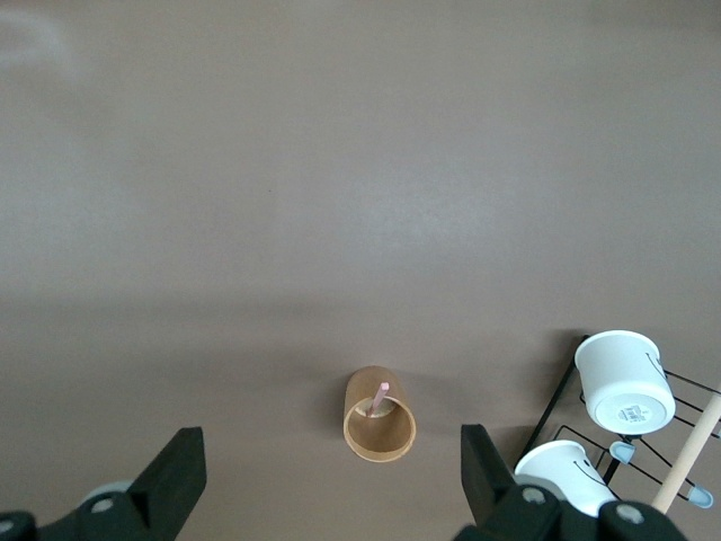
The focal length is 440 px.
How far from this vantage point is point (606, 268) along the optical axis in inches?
24.30

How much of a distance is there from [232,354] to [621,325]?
0.556 meters

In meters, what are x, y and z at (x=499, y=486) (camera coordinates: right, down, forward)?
(0.035, 0.056, 0.112)

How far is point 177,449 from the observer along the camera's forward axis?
0.427ft

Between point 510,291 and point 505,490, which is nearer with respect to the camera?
point 505,490

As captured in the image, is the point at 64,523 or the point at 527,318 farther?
the point at 527,318

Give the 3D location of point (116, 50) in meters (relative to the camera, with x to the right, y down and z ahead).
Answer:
(-0.332, -0.299, 0.581)

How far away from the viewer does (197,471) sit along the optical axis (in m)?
0.143

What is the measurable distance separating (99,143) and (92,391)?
0.344m

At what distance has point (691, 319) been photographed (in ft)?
2.047

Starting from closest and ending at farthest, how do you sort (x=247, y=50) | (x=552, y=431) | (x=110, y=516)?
(x=110, y=516) < (x=247, y=50) < (x=552, y=431)

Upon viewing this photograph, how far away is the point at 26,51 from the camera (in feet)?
1.895

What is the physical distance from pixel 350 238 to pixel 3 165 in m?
0.480

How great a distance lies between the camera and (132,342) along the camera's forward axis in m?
0.605

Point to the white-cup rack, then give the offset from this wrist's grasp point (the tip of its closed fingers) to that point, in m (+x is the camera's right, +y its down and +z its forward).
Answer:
(626, 384), offset (0.296, 0.062, 0.304)

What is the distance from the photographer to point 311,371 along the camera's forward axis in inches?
24.24

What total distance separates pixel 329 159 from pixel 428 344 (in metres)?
0.293

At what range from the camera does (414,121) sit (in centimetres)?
59.8
